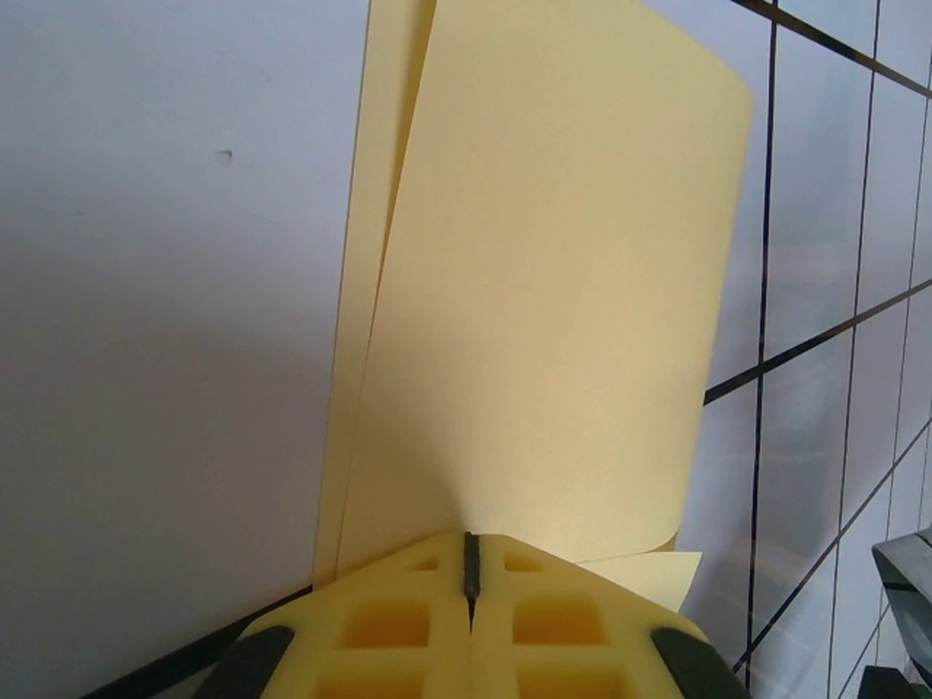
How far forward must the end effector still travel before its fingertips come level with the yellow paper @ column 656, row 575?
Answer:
36 mm
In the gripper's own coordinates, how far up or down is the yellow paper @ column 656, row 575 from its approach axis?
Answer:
down: 42 mm
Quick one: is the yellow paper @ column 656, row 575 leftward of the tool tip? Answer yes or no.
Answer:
no
